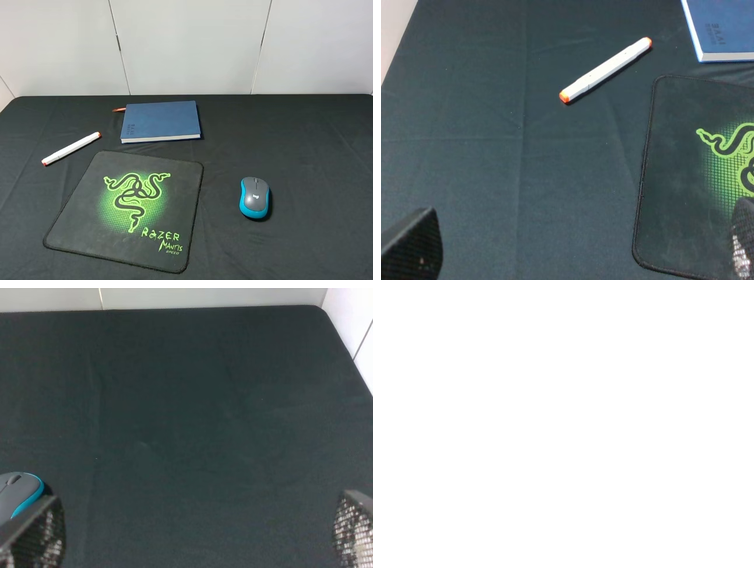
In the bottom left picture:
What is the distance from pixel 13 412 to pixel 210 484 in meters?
0.288

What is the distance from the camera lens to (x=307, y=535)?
1.274 feet

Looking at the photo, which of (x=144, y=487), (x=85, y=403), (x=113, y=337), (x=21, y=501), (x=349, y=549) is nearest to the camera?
(x=349, y=549)

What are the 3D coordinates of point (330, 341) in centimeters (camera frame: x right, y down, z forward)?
(24.5, -14.9, 61.5)

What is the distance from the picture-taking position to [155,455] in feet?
1.473

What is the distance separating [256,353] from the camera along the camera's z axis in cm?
59.0

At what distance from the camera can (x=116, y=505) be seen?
1.325 ft

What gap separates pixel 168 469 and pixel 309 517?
171mm

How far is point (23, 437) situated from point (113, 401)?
0.415 feet

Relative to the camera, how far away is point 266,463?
447 mm

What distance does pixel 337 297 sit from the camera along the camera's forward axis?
0.642 meters

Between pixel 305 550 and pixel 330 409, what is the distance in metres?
0.220

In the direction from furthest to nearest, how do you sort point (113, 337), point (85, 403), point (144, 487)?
point (113, 337), point (85, 403), point (144, 487)

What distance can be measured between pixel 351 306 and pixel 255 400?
255 millimetres

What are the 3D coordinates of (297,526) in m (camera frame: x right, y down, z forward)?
(0.120, 0.108, 0.395)

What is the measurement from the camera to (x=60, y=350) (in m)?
0.579

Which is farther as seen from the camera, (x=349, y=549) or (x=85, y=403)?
(x=85, y=403)

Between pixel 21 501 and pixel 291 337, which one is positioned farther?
pixel 291 337

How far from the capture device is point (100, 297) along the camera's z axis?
65.2 cm

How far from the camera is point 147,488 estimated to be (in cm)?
41.8

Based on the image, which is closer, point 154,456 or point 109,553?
point 109,553

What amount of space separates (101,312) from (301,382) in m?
0.375

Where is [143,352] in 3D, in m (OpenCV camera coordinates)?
(-0.073, -0.125, 0.584)
